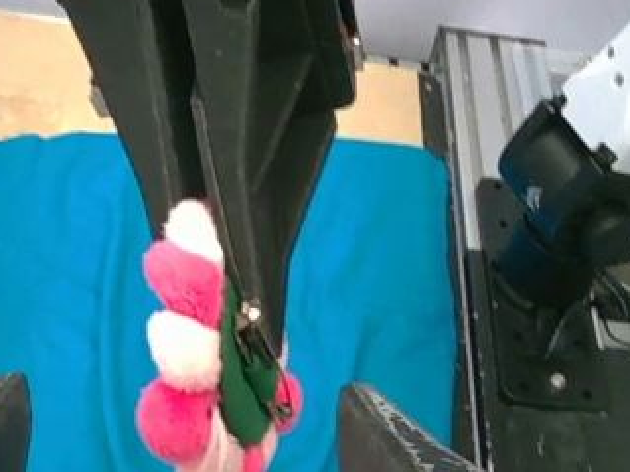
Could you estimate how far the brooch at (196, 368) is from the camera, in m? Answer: About 0.169 metres.
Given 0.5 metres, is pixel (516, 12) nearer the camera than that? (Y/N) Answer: N.
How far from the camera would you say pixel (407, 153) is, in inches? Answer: About 27.7 inches.
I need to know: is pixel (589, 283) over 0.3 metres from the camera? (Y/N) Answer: Y.
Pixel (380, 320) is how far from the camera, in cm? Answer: About 58.4 centimetres.
